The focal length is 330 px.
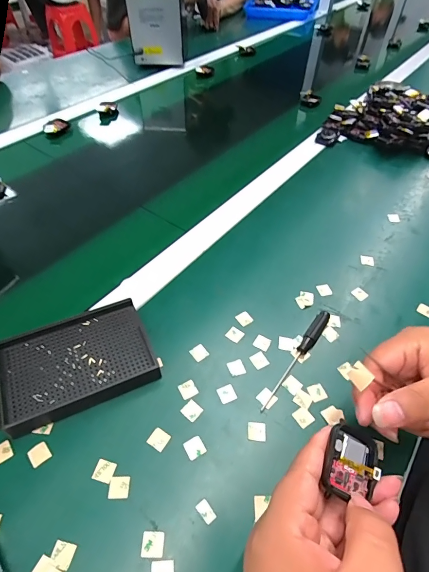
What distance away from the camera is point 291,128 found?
2.460ft

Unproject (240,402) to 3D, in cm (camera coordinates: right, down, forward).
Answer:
(2.4, 11.1, 31.0)

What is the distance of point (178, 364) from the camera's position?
33.4 cm

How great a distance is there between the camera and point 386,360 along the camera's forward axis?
0.797ft

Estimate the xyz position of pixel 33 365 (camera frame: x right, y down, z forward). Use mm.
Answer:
(-171, 76, 314)

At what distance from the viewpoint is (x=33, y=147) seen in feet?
2.030

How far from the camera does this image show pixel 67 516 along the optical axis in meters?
0.250

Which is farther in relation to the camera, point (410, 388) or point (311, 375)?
point (311, 375)

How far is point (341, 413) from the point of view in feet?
0.998

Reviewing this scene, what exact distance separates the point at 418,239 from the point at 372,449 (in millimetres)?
344

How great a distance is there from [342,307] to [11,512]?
1.196ft

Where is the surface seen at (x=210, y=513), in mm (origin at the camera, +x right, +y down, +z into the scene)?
(-3, 177, 254)

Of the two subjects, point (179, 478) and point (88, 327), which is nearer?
point (179, 478)

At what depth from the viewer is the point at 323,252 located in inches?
17.58

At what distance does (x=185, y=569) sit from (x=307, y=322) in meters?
0.246

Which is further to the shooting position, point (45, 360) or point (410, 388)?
point (45, 360)

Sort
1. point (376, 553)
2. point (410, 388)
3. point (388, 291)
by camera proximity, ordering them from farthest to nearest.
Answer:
point (388, 291)
point (410, 388)
point (376, 553)

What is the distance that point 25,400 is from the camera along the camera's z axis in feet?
0.954

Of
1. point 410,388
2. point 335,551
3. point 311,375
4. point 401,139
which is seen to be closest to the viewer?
point 335,551

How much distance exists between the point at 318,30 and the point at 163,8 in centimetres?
62.3

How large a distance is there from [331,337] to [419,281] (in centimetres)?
15.2

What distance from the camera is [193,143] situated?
1.394m

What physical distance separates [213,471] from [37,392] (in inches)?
6.71
